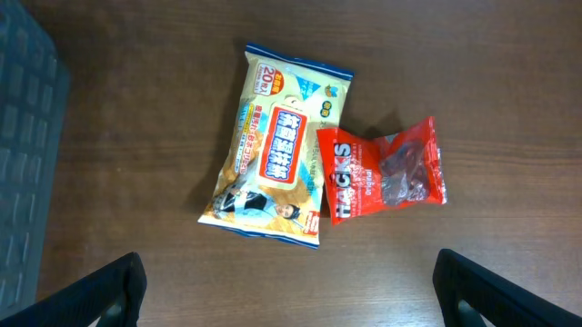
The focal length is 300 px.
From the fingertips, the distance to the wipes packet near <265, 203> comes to 23 centimetres.
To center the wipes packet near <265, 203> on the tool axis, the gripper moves 3 centimetres to the left and 11 centimetres down.
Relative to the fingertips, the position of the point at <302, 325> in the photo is lower.
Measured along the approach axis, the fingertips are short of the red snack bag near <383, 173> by 23 centimetres.
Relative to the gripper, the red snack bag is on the right.
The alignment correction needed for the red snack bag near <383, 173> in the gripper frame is 11 centimetres to the right and 9 centimetres down.
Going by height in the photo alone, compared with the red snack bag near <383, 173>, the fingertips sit lower.
